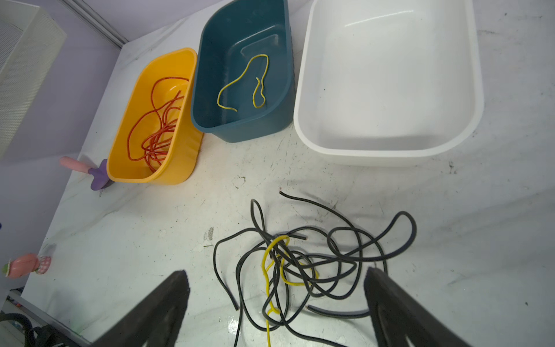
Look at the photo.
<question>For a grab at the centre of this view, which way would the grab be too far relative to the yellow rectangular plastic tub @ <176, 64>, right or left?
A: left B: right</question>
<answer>B</answer>
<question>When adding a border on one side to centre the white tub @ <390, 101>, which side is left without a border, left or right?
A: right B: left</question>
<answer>B</answer>
